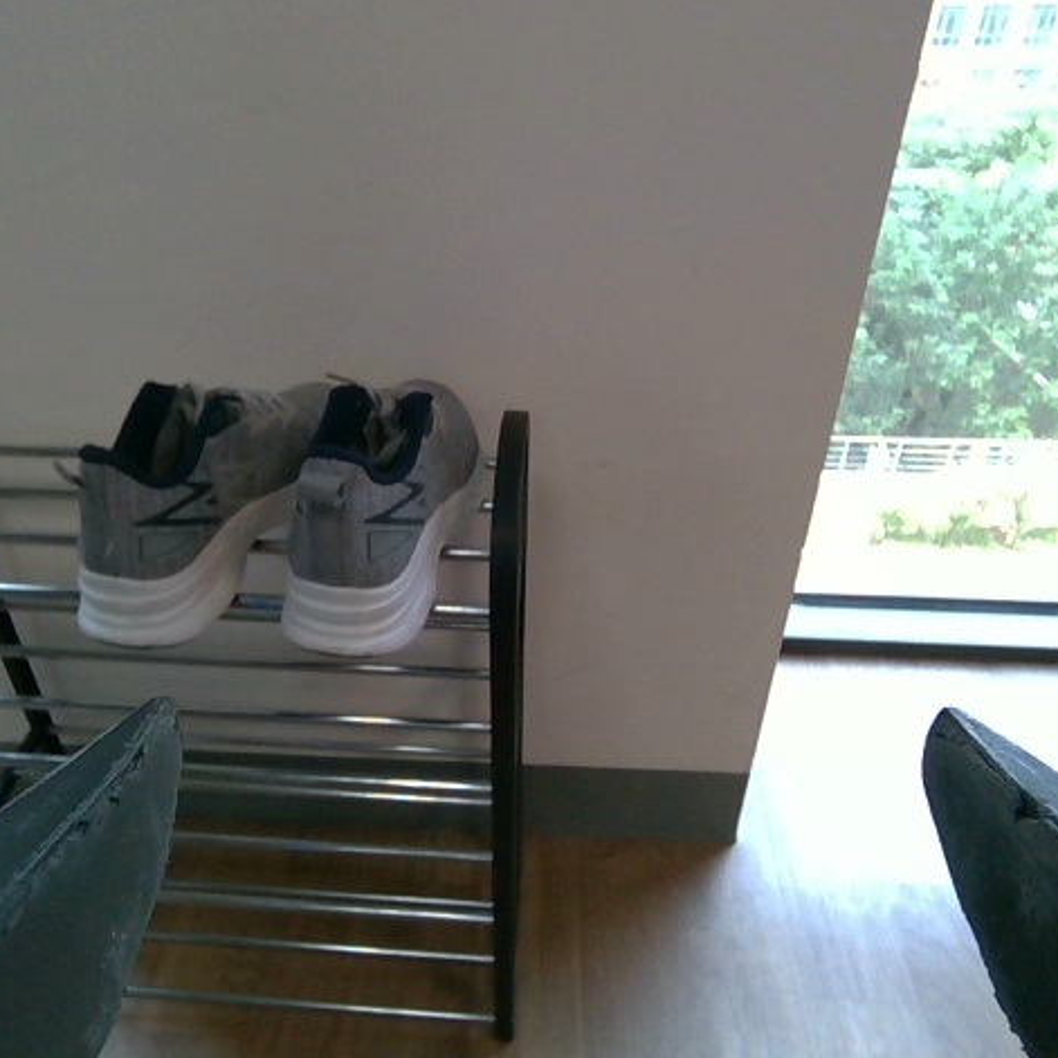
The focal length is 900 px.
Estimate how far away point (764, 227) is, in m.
0.526
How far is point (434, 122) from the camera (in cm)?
49.8
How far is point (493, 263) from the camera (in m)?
0.536
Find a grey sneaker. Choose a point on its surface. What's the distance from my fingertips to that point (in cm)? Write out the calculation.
Where the fingertips would meet: pixel (551, 730), depth ≈ 10.0 cm
Grey sneaker: pixel (369, 540), depth ≈ 44.6 cm
Forward = object depth − fingertip depth = 44.6 − 10.0 = 34.6 cm
Right of the fingertips ≈ -6.4 cm
Down from the fingertips ≈ -1.7 cm
Total distance = √(forward² + right² + down²) = √(34.6² + (-6.4)² + (-1.7)²) = 35.2 cm
